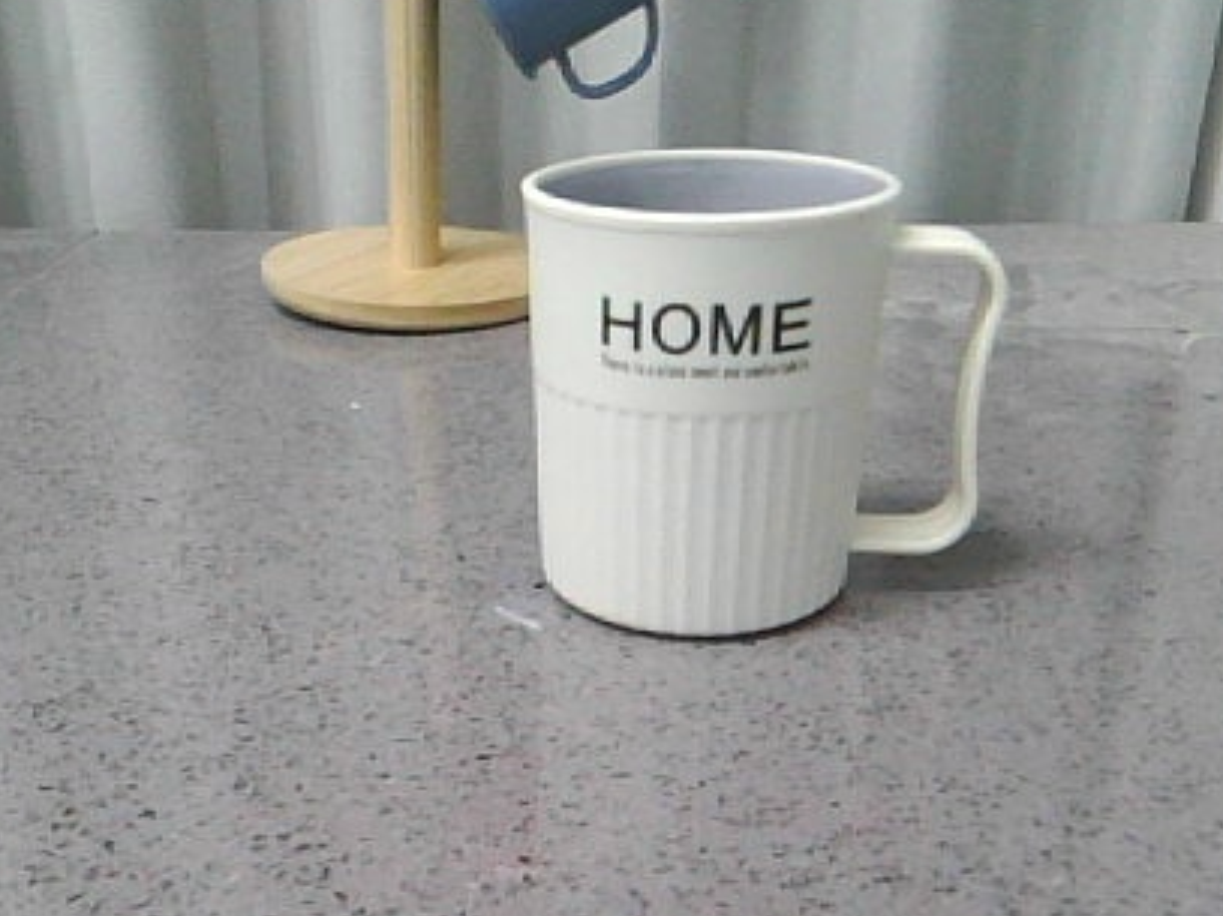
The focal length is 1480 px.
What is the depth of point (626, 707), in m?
0.318
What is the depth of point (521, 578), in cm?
37.7
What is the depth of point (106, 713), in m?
0.316
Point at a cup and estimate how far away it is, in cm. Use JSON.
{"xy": [719, 388], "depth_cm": 31.4}
